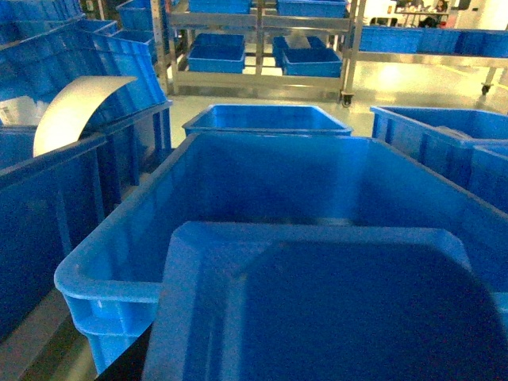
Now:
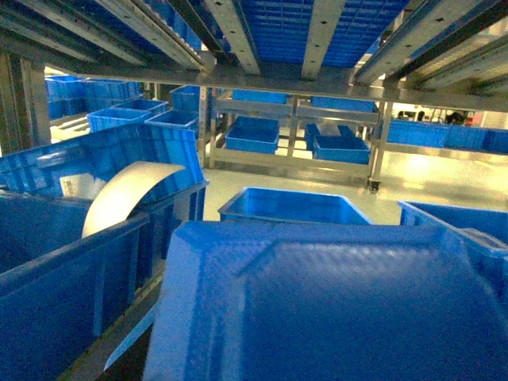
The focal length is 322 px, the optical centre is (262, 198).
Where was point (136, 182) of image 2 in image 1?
[83, 99]
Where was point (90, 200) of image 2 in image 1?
[35, 126]
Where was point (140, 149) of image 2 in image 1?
[83, 62]
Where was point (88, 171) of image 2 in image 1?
[26, 93]
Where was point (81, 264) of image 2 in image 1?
[32, 187]
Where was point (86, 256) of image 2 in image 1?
[36, 179]
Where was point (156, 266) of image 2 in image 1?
[125, 191]
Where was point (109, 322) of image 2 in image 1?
hidden
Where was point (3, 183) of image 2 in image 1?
out of view
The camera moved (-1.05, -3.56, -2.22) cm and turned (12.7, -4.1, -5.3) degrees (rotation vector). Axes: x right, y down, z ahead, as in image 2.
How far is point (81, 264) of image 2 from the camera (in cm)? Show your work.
In image 1: (32, 187)
Lens distortion: small
With the camera's turn undone = (32, 187) rotated by (-12.7, 4.1, 5.3) degrees = (62, 238)
Shift in y = 238 − 264 = -26 px
Pixels from centre = 238 − 198 = 40 px
Depth = (focal length × move down − pixels from centre × move ahead) / shift = (322 × (-3.56) − 40 × (-2.22)) / (-26) = (-1146.32 − (-88.8)) / (-26) = -1057.52 / (-26) = 40.7 cm
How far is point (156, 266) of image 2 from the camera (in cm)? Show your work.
In image 1: (125, 191)
Lens distortion: small
With the camera's turn undone = (125, 191) rotated by (-12.7, 4.1, 5.3) degrees = (148, 251)
Shift in y = 251 − 266 = -15 px
Pixels from centre = 251 − 198 = 53 px
Depth = (focal length × move down − pixels from centre × move ahead) / shift = (322 × (-3.56) − 53 × (-2.22)) / (-15) = (-1146.32 − (-117.66)) / (-15) = -1028.66 / (-15) = 68.6 cm
